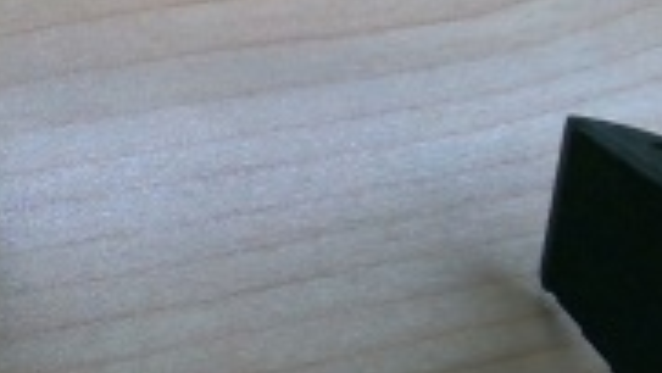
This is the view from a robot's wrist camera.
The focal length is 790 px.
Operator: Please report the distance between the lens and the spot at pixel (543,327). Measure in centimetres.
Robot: The depth is 11.4cm.
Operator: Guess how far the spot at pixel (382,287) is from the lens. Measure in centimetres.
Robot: It's 11.1cm away.
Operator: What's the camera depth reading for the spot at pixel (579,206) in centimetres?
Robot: Around 9.4cm.
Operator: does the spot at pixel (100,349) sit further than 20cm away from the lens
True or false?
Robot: false
